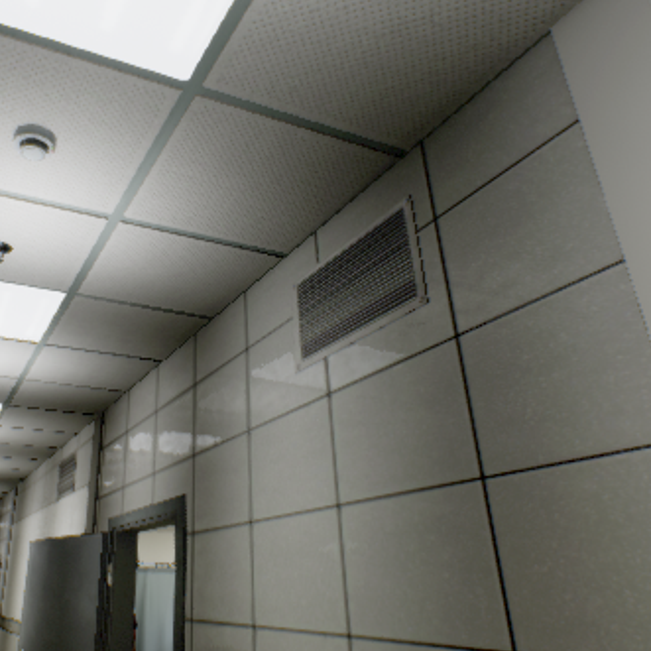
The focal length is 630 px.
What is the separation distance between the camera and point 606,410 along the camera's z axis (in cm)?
189

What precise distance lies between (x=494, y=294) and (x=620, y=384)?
518 millimetres

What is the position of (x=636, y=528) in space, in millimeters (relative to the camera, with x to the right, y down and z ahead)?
(745, 493, 1794)

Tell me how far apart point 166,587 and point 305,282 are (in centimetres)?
614

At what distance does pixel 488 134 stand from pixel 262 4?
96 centimetres

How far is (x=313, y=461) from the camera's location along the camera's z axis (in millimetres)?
3028

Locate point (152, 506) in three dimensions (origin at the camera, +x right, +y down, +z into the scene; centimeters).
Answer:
(-132, 135, 470)

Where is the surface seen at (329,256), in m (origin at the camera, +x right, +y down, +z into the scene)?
(0.00, -0.35, 3.15)

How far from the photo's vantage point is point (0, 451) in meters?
8.13

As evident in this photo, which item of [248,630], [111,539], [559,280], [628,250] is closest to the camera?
[628,250]

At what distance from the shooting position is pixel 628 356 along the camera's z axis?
6.12 ft

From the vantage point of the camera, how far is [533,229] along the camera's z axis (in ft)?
7.11

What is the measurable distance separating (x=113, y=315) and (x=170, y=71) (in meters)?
2.33

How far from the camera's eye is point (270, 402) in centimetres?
345

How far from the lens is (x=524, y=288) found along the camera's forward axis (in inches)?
85.5

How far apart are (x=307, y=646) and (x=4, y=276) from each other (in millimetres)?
2517

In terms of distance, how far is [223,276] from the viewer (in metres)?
3.68

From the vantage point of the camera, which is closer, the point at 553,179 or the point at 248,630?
the point at 553,179

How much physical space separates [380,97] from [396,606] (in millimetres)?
1871

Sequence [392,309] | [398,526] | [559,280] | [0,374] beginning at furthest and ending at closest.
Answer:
[0,374] > [392,309] > [398,526] > [559,280]

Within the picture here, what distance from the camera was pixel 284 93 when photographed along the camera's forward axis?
231 centimetres

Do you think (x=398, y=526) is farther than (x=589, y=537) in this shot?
Yes

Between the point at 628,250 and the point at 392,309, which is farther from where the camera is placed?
the point at 392,309
